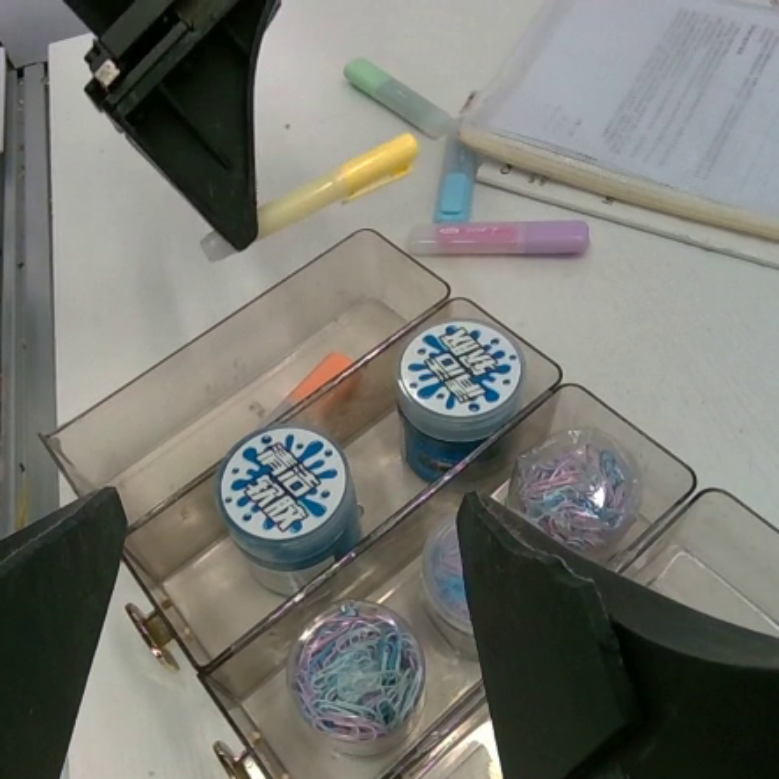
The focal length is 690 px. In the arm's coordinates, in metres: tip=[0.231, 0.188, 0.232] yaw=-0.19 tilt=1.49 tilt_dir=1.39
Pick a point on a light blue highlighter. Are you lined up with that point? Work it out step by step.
Light blue highlighter: at (458, 176)
Where the gripper would land if lowered vertically: (345, 695)
Error right in the image ≈ 0.087 m
Error up in the image ≈ 0.365 m
Image right, in the arm's axes = (cos(yaw), sin(yaw)) = (cos(-0.19), sin(-0.19)) = (0.982, -0.189)
Image up, in the arm's axes = (-sin(yaw), cos(yaw)) = (0.189, 0.982)
Move = error right * image right + error up * image up = 0.087 * (0.982, -0.189) + 0.365 * (0.189, 0.982) = (0.154, 0.342) m
Target = tip + move = (0.231, 0.188) + (0.154, 0.342) = (0.385, 0.530) m
Distance to move = sqrt(0.154^2 + 0.342^2) = 0.375 m
Lined up (within 0.02 m)? 0.375 >= 0.02, so no
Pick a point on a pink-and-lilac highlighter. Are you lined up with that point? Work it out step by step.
Pink-and-lilac highlighter: at (503, 238)
Where the gripper would land if lowered vertically: (345, 695)
Error right in the image ≈ 0.109 m
Error up in the image ≈ 0.296 m
Image right, in the arm's axes = (cos(yaw), sin(yaw)) = (cos(-0.19), sin(-0.19)) = (0.982, -0.189)
Image up, in the arm's axes = (-sin(yaw), cos(yaw)) = (0.189, 0.982)
Move = error right * image right + error up * image up = 0.109 * (0.982, -0.189) + 0.296 * (0.189, 0.982) = (0.163, 0.270) m
Target = tip + move = (0.231, 0.188) + (0.163, 0.270) = (0.394, 0.458) m
Distance to move = sqrt(0.163^2 + 0.270^2) = 0.315 m
Lined up (within 0.02 m)? 0.315 >= 0.02, so no
